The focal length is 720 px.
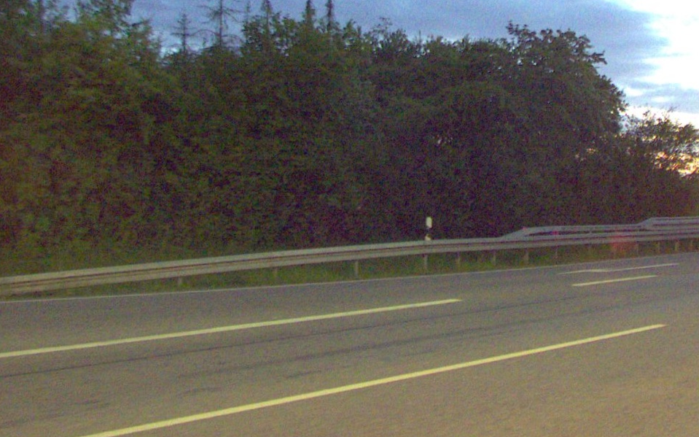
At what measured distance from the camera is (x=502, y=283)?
543 inches

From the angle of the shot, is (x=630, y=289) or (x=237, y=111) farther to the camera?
(x=237, y=111)

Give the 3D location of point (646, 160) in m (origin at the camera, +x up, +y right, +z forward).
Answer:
(2.30, 12.37, 29.06)

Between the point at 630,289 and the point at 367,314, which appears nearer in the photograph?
the point at 367,314

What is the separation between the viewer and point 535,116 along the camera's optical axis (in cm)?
2490

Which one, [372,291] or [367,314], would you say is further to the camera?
[372,291]

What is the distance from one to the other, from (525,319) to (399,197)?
12.2m

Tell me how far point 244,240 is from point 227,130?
2800mm

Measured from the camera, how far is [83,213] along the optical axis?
1766 cm

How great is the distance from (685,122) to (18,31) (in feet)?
83.6

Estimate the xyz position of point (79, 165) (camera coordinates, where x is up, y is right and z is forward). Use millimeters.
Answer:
(1186, -6154, 17227)

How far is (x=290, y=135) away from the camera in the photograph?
796 inches

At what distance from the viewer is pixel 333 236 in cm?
2052

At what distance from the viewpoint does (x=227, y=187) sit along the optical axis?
1930 centimetres

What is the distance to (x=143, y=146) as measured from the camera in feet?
63.3

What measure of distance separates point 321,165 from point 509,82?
819cm

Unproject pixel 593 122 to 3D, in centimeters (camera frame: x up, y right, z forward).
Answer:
(331, 881, 2536)

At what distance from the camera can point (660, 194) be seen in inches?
1161

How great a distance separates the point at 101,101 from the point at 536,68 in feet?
46.5

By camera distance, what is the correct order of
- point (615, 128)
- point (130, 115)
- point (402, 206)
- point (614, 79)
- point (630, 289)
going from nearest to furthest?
point (630, 289) < point (130, 115) < point (402, 206) < point (615, 128) < point (614, 79)

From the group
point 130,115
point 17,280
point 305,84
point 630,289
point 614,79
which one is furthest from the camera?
point 614,79

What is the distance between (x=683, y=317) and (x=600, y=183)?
1900cm

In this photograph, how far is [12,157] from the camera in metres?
16.8
